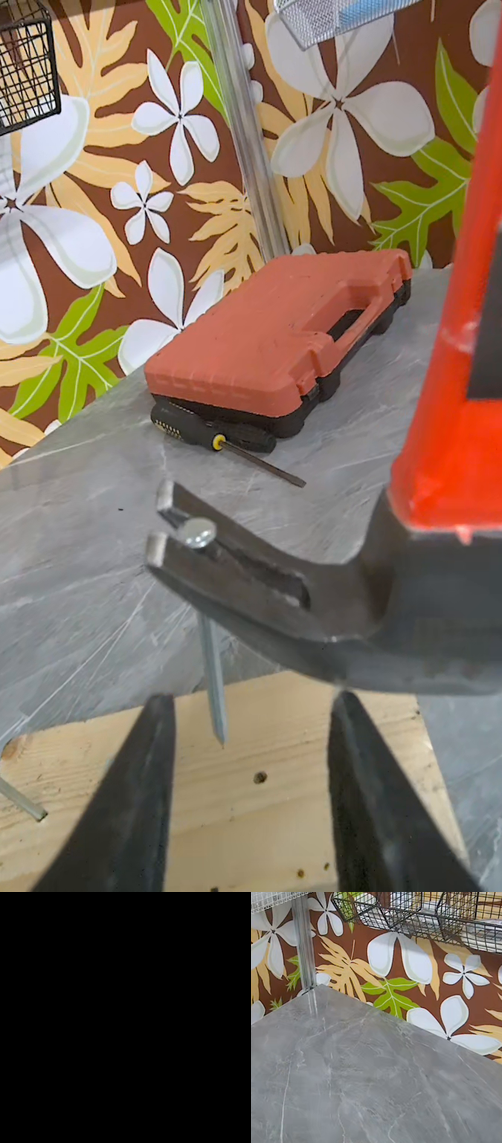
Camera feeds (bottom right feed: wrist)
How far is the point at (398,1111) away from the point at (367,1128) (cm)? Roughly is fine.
~7 cm.

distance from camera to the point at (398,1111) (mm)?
~609 mm.

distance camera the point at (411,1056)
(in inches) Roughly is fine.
~29 in.

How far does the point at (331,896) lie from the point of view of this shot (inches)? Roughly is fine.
~32 in.

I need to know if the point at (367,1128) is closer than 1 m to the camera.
Yes.

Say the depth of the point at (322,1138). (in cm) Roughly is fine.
~55 cm.

